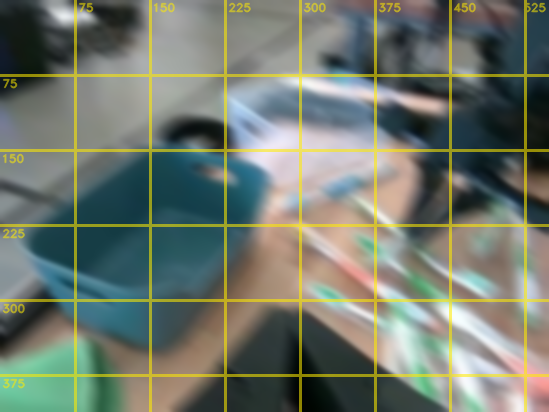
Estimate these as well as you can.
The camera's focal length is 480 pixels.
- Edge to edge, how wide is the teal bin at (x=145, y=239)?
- 0.222 m
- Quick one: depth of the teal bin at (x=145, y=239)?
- 0.494 m
